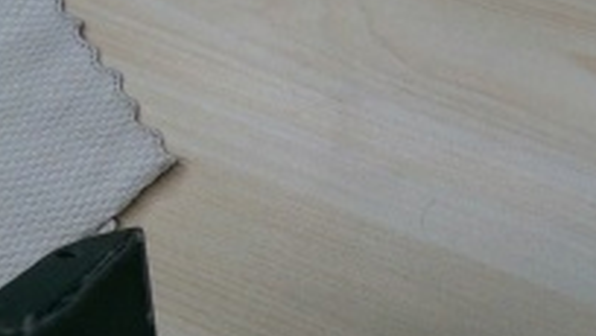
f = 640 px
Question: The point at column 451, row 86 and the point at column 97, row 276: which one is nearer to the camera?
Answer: the point at column 97, row 276

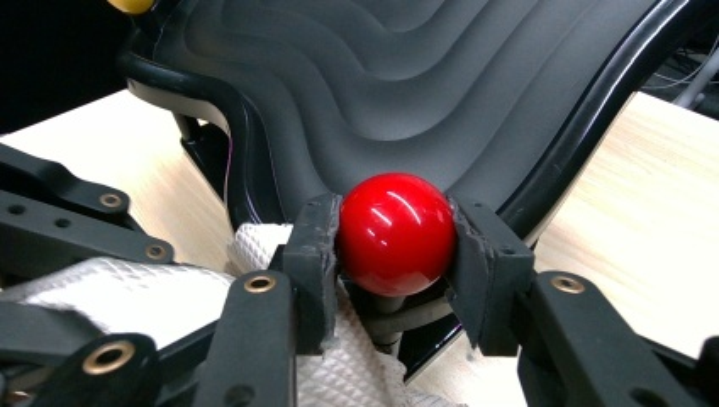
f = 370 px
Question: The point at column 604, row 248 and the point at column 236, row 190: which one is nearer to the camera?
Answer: the point at column 236, row 190

